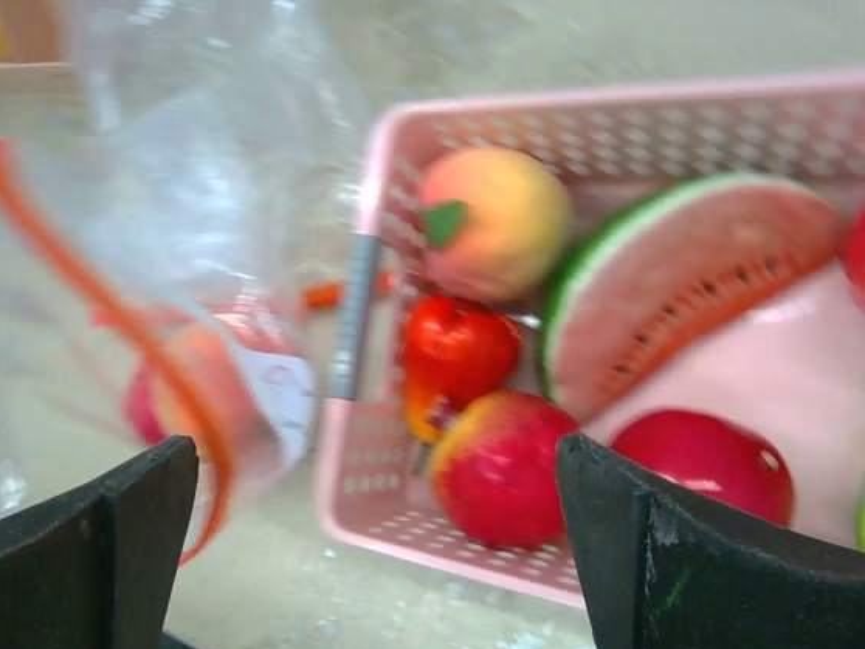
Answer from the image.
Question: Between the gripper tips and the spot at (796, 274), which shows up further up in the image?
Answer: The spot at (796, 274)

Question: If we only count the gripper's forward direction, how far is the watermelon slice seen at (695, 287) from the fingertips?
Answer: Approximately 119 millimeters

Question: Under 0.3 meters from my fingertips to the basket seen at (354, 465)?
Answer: Yes

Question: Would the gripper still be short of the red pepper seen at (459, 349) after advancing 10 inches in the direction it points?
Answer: No

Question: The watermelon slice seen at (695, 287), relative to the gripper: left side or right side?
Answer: Right

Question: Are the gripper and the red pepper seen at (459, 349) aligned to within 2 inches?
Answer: No

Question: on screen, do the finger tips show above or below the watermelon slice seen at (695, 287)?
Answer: Below

